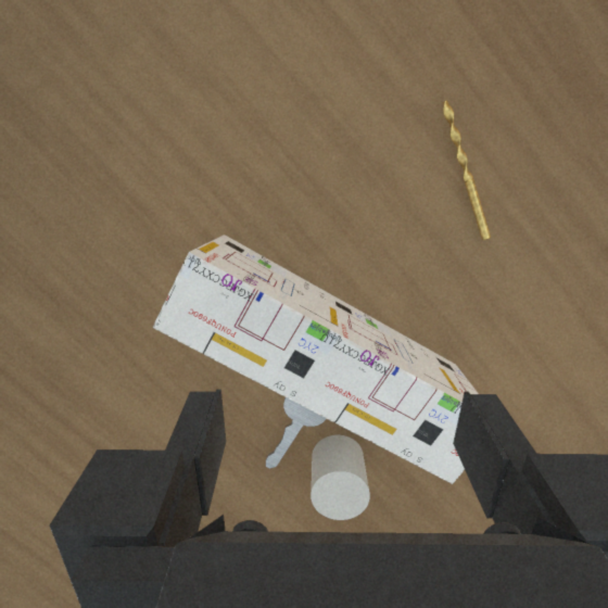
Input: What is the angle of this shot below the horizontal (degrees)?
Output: 74
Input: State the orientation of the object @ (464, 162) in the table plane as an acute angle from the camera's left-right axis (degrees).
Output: 67
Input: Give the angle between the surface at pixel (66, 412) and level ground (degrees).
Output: 0
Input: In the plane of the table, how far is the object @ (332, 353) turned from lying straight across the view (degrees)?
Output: 29
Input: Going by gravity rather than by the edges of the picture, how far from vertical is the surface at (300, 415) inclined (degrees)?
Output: 89
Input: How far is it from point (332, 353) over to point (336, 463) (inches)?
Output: 3
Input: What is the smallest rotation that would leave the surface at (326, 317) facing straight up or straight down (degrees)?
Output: 90
